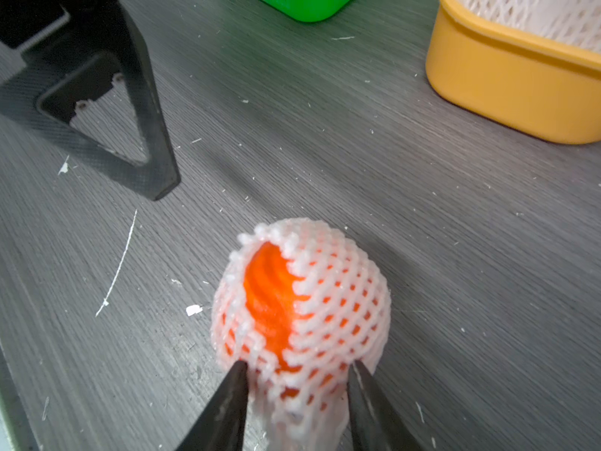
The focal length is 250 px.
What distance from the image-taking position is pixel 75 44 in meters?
0.11

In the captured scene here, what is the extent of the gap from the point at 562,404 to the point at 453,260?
8.3cm

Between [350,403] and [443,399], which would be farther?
[443,399]

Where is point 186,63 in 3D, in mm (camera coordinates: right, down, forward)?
(-122, -161, 271)

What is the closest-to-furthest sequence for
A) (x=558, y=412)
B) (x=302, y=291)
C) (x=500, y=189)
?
(x=302, y=291) < (x=558, y=412) < (x=500, y=189)

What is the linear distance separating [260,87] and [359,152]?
0.387 ft

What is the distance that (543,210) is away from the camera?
0.17 metres

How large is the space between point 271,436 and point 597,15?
0.831 feet

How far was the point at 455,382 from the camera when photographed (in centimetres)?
14.0

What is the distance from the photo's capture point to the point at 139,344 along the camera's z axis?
17.2 centimetres

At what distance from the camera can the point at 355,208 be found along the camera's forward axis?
0.609 ft

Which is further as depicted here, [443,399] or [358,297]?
[443,399]

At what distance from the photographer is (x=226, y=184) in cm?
20.9

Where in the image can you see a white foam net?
(329, 297)

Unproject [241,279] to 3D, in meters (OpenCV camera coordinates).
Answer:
(-0.022, 0.019, 0.093)

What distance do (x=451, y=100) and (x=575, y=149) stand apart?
90 mm

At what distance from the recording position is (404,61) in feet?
0.76

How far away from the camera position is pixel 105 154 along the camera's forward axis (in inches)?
4.23
